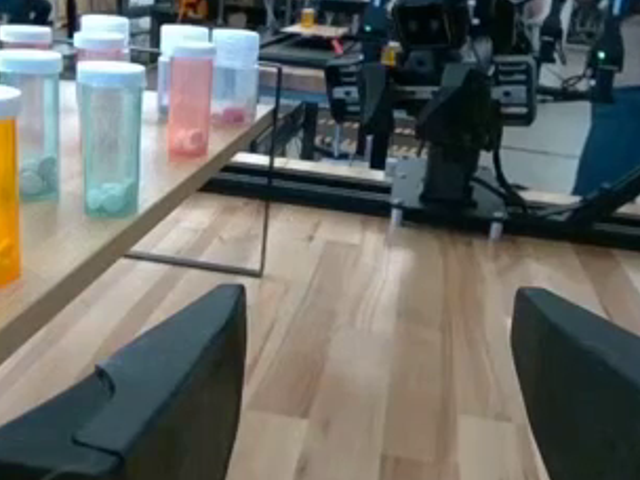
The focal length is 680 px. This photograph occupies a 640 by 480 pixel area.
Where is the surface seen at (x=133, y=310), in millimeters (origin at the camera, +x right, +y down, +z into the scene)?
(-139, 52, 518)

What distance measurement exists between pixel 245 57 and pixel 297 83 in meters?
1.388

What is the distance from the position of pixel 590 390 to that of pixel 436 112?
21.32 inches

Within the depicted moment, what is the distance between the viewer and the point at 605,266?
691mm

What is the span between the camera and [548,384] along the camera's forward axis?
0.094 metres

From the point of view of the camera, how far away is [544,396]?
96 millimetres

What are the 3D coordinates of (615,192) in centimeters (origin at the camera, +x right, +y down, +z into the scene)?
(31.6, -5.1, 72.0)

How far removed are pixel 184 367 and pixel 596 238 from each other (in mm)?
738

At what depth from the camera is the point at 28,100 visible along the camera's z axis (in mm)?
285

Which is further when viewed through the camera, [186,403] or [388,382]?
[388,382]

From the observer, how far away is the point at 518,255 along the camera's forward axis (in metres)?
0.693

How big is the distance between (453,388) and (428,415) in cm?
3.9

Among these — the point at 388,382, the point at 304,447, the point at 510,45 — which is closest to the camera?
the point at 304,447

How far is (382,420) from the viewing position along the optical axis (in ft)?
1.382

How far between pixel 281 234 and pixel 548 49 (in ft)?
1.008

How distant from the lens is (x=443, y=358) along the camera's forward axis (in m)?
0.493

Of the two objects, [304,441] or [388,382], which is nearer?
[304,441]

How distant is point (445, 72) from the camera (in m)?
0.579

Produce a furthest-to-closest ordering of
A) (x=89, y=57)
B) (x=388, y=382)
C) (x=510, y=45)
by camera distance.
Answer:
(x=510, y=45) > (x=388, y=382) > (x=89, y=57)

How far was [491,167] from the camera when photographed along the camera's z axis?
841 millimetres

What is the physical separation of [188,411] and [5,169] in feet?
0.571

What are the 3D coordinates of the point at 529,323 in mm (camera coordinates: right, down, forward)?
(31, 12, 101)
